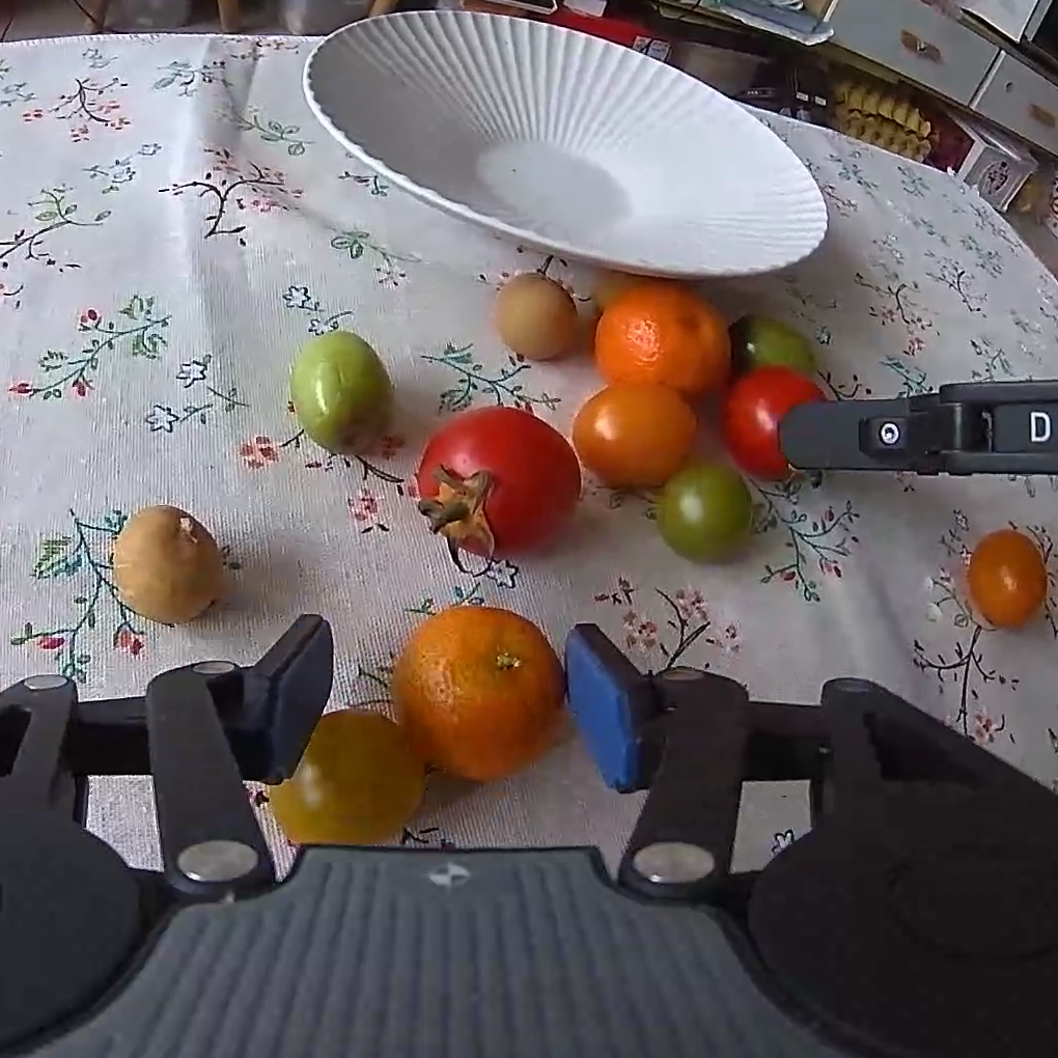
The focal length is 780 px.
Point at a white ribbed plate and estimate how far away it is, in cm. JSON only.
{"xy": [560, 139], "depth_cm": 31.9}
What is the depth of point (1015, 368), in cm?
32.6
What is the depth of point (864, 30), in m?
1.094
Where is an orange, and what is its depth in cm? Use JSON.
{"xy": [479, 678], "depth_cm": 13.5}
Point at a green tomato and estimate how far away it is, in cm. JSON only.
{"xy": [704, 509], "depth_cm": 19.5}
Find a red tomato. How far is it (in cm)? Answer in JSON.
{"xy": [497, 476], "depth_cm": 17.3}
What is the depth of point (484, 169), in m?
0.292
